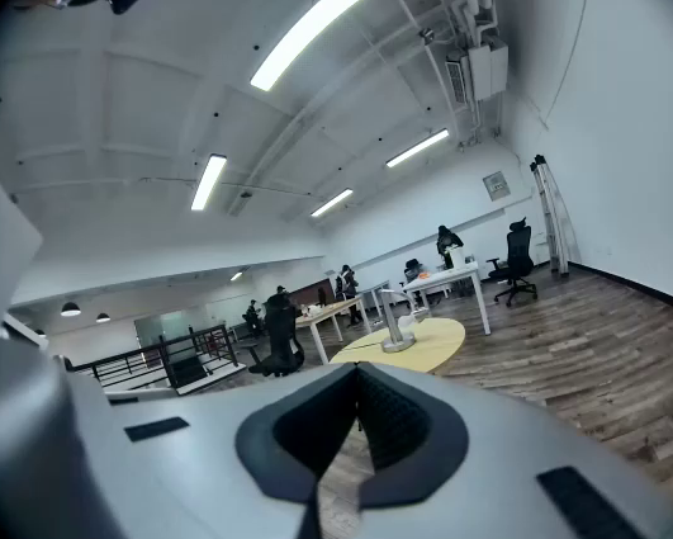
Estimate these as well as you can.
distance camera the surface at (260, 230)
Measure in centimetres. From the lens, the surface at (260, 230) is about 487.0 cm away.
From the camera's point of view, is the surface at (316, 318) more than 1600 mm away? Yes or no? Yes.
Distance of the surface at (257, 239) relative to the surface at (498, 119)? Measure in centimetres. The direct distance between the surface at (498, 119) and the surface at (257, 239) works out to 615.4 cm.
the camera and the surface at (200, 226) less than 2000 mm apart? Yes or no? No.
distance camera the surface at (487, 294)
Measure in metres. Seen from the camera, the surface at (487, 294) lies at a depth of 2.801 m.
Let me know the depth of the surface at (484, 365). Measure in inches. Along the camera's viewing axis, the surface at (484, 365) is 49.0 in out.
